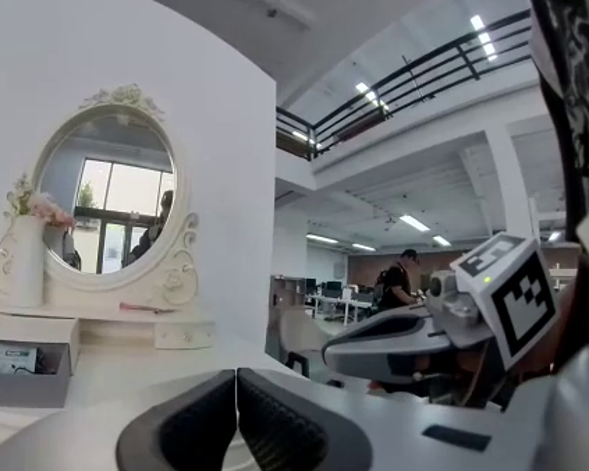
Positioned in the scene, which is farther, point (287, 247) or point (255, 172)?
point (287, 247)

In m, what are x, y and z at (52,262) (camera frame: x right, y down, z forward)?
(-0.642, 0.045, 0.326)

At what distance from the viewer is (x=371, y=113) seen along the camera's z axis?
3.022m

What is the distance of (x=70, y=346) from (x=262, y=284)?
669mm

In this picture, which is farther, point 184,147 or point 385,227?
point 385,227

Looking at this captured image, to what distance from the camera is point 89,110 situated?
1.451 feet

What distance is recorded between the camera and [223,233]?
0.720 m

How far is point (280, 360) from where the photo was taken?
96.6 cm

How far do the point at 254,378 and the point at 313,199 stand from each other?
396.3 centimetres

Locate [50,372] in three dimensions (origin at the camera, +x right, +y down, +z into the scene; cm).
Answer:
(-39.6, 22.1, 14.9)

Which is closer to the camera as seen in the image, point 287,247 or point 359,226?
point 287,247

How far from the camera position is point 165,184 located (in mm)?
621

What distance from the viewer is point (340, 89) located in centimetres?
328.7

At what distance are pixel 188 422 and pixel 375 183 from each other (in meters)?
3.512

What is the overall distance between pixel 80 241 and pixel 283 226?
387.8 cm

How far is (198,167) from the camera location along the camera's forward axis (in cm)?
68.5

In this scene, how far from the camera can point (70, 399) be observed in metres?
0.131
